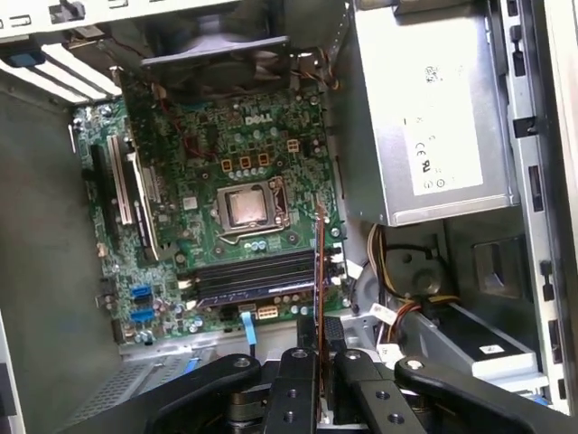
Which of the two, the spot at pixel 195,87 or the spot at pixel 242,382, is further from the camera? the spot at pixel 195,87
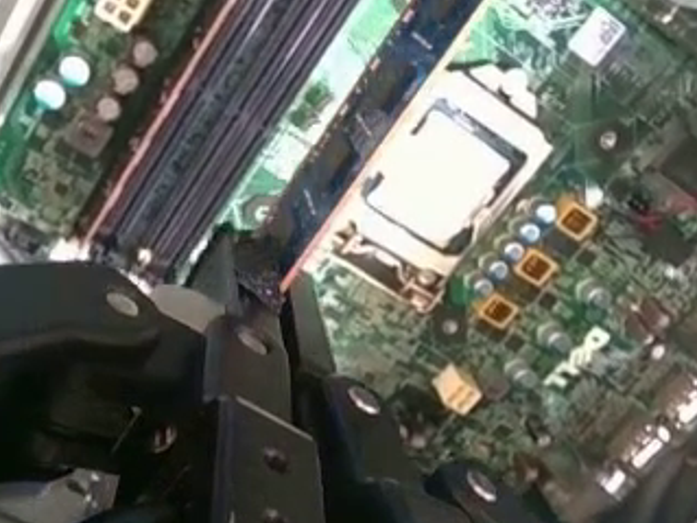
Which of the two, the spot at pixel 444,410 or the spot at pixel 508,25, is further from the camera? the spot at pixel 444,410
